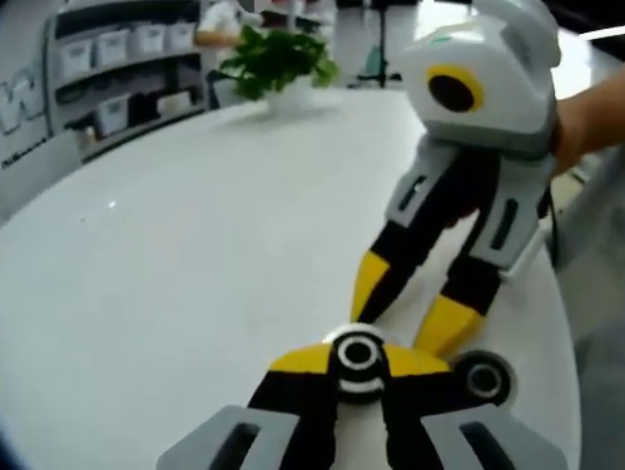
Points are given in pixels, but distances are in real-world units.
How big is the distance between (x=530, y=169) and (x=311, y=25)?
443.3 cm

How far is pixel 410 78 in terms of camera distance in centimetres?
10.5

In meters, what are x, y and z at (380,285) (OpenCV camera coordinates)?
(0.038, 0.029, 0.147)

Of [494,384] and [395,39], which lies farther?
[395,39]

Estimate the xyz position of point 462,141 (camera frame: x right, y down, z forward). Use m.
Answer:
(0.083, -0.053, 0.125)

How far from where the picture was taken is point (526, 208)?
0.092 meters

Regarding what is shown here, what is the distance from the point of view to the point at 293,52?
59.8cm

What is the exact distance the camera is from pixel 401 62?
0.103 m

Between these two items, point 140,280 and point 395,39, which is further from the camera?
point 395,39

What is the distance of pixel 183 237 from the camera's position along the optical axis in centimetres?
25.6

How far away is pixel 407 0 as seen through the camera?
3.247m

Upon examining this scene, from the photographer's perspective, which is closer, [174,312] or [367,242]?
[174,312]

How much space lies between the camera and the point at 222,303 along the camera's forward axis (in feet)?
0.600

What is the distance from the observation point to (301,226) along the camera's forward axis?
258mm

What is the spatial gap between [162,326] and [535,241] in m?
0.232

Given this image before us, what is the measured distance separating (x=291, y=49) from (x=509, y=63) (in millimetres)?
697

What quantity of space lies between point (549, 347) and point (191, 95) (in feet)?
10.309
